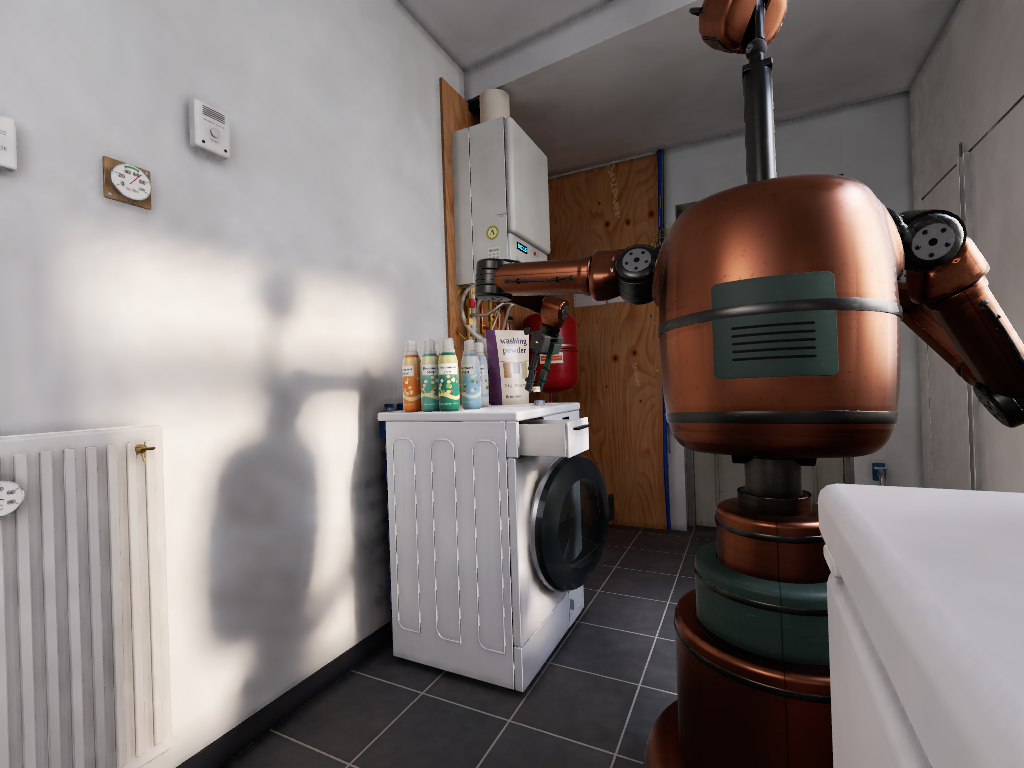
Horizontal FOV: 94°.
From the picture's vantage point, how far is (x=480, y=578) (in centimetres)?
148.1

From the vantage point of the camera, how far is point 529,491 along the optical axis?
1.504 meters

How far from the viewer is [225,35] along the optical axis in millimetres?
1279

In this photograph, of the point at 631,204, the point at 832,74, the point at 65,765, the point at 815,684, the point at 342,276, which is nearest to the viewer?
the point at 815,684

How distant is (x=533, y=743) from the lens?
1239mm

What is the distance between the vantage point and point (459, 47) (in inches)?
87.31

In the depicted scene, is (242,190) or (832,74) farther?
(832,74)

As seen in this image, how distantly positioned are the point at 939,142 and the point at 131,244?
9.894 feet

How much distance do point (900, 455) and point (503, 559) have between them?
2.288 m

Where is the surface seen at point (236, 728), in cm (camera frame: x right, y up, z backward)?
(-72.0, -90.0, -123.7)

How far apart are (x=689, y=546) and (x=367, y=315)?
6.993 ft

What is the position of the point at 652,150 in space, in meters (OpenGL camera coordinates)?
(0.880, 1.463, -2.966)

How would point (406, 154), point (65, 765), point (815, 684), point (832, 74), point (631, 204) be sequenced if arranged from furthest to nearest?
point (631, 204) > point (832, 74) > point (406, 154) > point (65, 765) > point (815, 684)

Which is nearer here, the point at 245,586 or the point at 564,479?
the point at 245,586

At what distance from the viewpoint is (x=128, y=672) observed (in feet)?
3.134

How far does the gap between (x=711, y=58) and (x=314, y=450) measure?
2352 millimetres

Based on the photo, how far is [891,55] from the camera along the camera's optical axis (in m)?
2.153

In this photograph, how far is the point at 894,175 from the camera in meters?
2.455

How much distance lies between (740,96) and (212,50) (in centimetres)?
236.6

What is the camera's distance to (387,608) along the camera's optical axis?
69.75 inches

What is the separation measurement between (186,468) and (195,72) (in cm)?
100.0

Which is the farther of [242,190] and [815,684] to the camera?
[242,190]

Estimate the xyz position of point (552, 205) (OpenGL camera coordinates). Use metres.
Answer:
(0.281, 1.237, -3.279)
